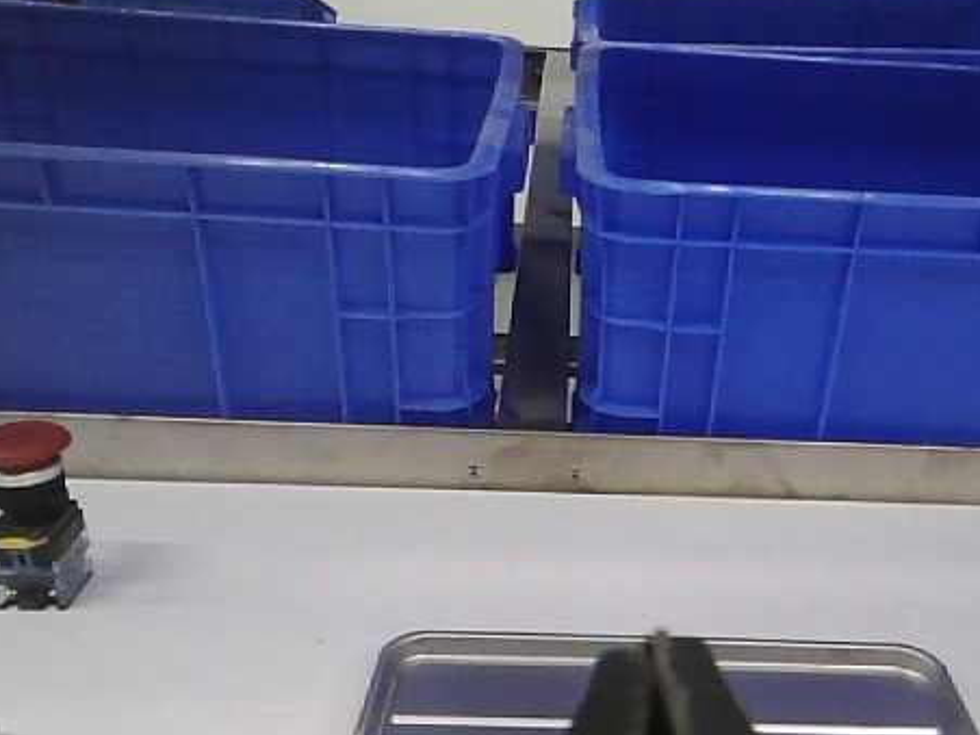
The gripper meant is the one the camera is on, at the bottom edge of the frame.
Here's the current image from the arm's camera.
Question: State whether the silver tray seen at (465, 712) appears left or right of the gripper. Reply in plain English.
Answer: Aligning the TCP with the silver tray requires a shift to the left.

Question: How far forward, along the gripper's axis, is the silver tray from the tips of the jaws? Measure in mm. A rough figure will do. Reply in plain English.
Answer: In the pointing direction, the distance still to close between the jaws and the silver tray is 256 millimetres.

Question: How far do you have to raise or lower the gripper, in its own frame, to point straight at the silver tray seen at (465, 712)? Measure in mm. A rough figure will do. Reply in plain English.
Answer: The up/down offset of the silver tray seen at (465, 712) from the tool axis, in the gripper's own frame, is 179 millimetres down.

